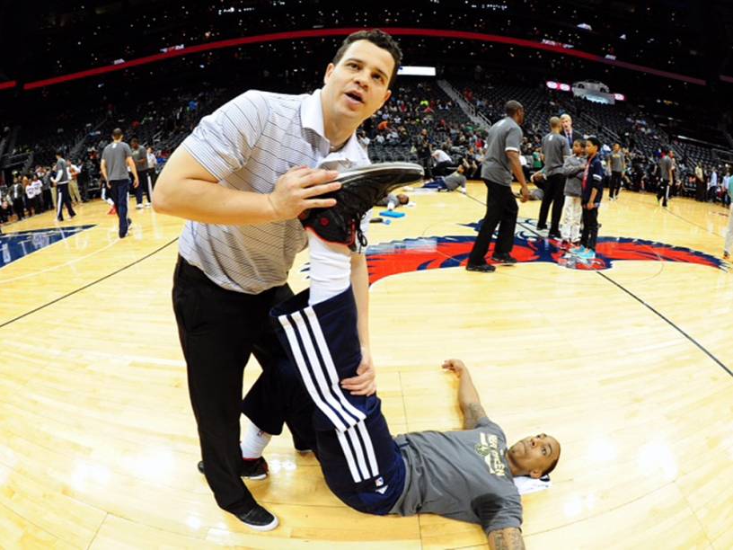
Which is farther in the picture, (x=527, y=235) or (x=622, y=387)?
(x=527, y=235)

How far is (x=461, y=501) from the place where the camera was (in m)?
1.60

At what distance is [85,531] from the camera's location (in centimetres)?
159

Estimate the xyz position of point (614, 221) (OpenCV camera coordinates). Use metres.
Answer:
(4.36, -0.94, 7.67)

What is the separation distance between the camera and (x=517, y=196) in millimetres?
8738

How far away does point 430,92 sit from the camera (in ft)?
84.3

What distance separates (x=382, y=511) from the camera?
5.24ft

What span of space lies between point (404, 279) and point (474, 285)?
0.69 metres

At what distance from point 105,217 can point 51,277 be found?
14.2ft

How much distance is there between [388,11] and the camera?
2636 cm

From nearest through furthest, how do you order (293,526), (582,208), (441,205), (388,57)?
(388,57) → (293,526) → (582,208) → (441,205)

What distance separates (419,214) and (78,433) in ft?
20.7

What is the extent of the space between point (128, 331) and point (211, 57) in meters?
27.8

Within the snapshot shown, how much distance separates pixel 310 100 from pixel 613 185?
11261 millimetres

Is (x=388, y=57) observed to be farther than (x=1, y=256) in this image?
No

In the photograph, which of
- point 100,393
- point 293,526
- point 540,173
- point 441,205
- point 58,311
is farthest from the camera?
point 441,205

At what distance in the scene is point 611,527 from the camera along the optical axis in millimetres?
1606

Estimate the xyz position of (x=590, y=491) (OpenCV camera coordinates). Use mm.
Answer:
(912, 879, 1777)

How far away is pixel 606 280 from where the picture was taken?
14.6 ft

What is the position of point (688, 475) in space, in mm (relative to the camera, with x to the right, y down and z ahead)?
(1370, 854, 1860)

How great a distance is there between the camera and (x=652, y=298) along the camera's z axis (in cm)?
400

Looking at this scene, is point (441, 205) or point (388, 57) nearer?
point (388, 57)

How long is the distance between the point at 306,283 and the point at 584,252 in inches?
140
